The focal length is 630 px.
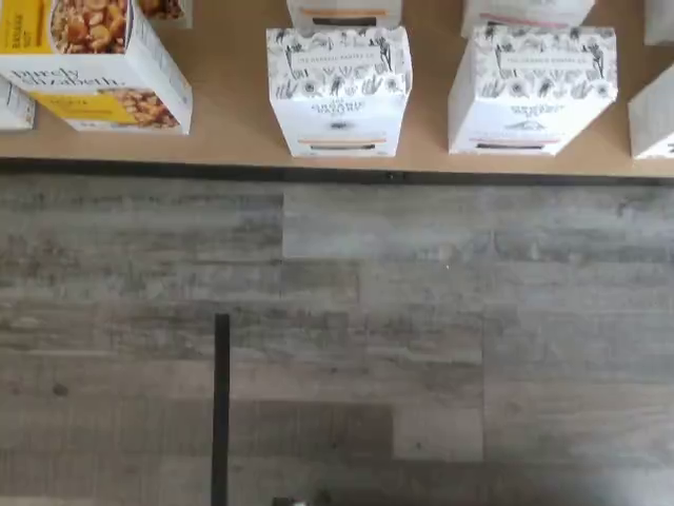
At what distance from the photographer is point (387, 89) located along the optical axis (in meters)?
0.548

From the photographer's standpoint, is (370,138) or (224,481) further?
(224,481)

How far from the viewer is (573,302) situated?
77.3 cm

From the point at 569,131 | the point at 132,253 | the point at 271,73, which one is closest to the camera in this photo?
the point at 271,73

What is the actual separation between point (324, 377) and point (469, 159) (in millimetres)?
310

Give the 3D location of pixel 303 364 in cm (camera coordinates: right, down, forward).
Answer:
(-5.2, 12.2, 77.6)

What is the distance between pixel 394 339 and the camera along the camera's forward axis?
0.775 m

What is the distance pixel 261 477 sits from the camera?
76.2 cm

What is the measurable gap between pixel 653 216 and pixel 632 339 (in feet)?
0.504

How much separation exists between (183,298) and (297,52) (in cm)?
36.5

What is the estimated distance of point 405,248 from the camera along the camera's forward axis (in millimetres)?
789

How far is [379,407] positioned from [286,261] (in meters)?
0.211

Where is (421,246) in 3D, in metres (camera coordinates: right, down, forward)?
(0.095, -0.023, 0.789)

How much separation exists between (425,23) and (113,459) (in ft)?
2.094

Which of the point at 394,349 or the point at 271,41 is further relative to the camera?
the point at 394,349

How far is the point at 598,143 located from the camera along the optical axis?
72.5 cm

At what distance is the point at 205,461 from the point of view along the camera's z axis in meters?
0.766

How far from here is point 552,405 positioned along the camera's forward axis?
0.759m

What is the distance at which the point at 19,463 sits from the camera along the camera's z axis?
0.776m

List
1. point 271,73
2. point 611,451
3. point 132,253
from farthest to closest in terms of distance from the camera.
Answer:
point 132,253
point 611,451
point 271,73

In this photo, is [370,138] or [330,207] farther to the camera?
[330,207]

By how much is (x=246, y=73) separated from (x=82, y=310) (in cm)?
35.4

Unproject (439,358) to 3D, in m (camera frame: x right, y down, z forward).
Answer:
(0.114, 0.114, 0.770)
